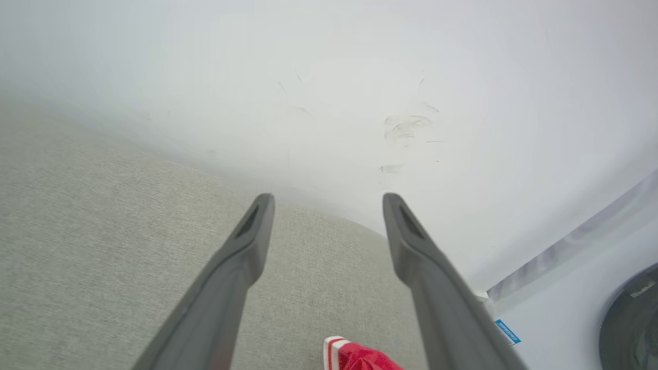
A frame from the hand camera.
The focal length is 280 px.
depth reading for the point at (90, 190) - 10.9 inches
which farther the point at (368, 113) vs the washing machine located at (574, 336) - the washing machine located at (574, 336)
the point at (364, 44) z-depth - 17.0 inches
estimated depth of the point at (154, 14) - 16.0 inches
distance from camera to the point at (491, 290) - 33.1 inches
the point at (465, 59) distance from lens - 17.4 inches
